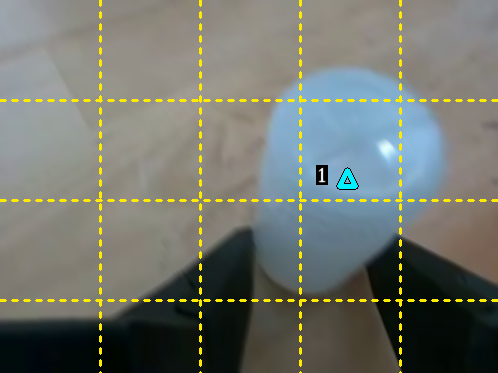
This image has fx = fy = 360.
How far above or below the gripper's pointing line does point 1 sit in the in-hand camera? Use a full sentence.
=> The up/down move of the end effector in its own frame that lines it up with point 1 is 0.031 metres up.
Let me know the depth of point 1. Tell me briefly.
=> Along the camera's viewing axis, point 1 is 0.069 metres out.
